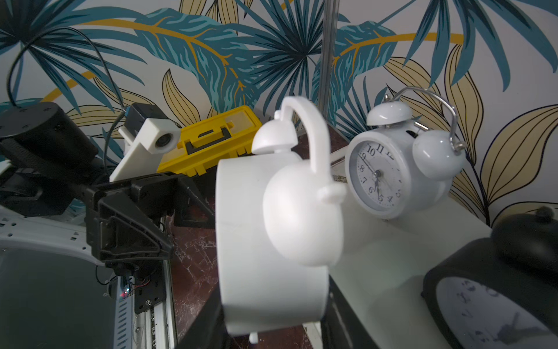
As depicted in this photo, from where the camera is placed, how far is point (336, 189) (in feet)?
0.221

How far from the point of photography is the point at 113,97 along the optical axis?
0.527m

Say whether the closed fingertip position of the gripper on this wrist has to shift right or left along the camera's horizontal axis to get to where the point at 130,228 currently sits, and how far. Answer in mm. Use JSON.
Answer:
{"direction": "left", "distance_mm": 149}

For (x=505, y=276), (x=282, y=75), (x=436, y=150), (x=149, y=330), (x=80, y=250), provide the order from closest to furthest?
(x=505, y=276), (x=436, y=150), (x=80, y=250), (x=149, y=330), (x=282, y=75)

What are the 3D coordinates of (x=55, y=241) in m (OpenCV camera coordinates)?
(-0.415, 0.123, 0.372)

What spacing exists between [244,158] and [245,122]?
21.66 inches

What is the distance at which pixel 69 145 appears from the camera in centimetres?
21.5

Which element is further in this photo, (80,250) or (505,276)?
(80,250)

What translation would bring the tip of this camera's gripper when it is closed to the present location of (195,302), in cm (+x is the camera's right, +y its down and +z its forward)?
(-19.6, 24.9, 38.8)

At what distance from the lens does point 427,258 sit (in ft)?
0.609

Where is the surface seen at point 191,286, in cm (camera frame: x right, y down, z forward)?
(-21.2, 27.6, 50.6)

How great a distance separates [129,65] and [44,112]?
377mm

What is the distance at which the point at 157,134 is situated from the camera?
200 mm

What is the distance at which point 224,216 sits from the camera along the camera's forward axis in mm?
74

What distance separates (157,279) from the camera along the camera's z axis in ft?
1.684

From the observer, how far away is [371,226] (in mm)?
211

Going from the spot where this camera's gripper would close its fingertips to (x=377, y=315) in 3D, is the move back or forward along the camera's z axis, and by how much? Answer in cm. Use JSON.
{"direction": "forward", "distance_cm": 6.9}

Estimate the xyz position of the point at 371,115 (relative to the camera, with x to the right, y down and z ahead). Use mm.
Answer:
(90, -49, 182)

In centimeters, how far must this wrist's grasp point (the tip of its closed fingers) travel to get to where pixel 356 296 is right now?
11.9

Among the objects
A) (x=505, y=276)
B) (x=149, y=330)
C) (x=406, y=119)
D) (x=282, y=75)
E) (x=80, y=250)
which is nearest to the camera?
(x=505, y=276)

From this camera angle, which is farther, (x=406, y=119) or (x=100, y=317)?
(x=100, y=317)

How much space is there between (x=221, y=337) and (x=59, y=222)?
0.515m

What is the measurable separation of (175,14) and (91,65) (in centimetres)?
22.9

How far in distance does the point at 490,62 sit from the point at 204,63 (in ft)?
2.123

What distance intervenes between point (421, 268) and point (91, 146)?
1.251ft

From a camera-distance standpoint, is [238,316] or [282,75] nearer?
[238,316]

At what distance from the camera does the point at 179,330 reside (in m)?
0.452
